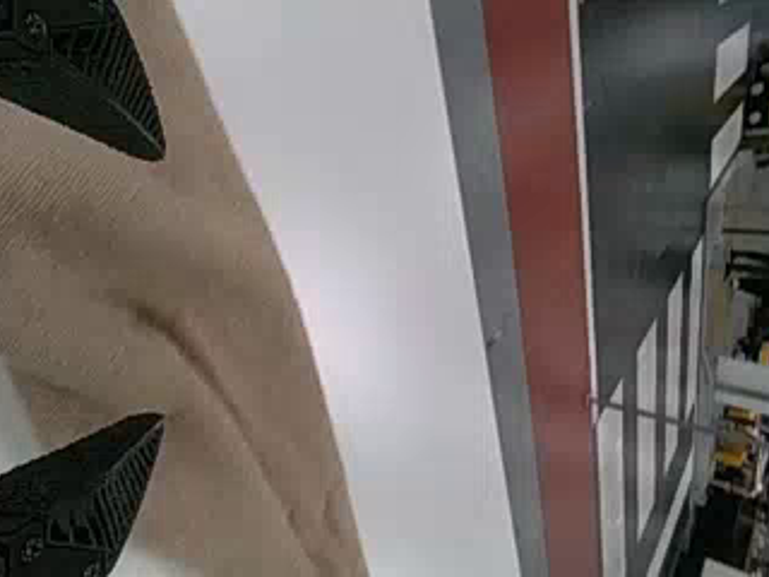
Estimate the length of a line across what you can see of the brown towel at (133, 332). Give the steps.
True size ≈ 14.9 cm
Edge pixels: (19, 381), (282, 270)
Apparent size = √((282 − 19)² + (381 − 270)²) = 285 px
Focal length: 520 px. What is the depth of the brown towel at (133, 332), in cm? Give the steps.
Depth = focal length × true size ÷ apparent size = 520 × 14.9 ÷ 285 = 27.2 cm
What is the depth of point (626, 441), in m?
4.23
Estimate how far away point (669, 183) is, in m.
4.40
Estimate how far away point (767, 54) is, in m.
7.88
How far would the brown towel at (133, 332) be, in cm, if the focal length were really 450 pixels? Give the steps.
Depth = focal length × true size ÷ apparent size = 450 × 14.9 ÷ 285 = 23.5 cm
